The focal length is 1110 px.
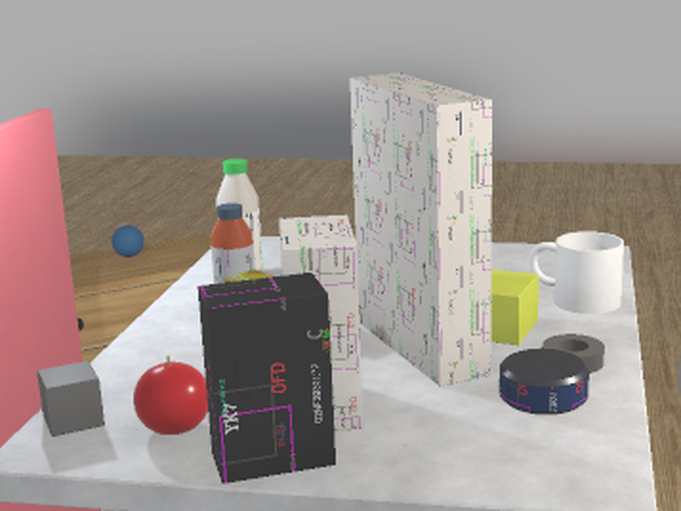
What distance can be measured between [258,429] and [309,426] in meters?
0.04

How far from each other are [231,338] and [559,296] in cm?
52.2

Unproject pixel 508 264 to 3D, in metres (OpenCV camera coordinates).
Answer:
(0.220, 0.012, 1.451)

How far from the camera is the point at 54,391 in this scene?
1016mm

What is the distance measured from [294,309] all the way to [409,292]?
251 mm

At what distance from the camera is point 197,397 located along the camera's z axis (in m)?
1.00

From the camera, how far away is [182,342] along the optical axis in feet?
4.06

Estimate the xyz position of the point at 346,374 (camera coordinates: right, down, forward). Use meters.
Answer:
(0.005, 0.108, 0.998)

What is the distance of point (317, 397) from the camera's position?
929mm

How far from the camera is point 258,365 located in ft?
2.98

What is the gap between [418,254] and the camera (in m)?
1.09

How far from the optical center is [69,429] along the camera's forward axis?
1.03 meters

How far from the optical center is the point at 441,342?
1.08m

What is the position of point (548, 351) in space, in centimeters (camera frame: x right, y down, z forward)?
(20.4, 9.5, 108.0)

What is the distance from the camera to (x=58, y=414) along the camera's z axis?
1.02 meters
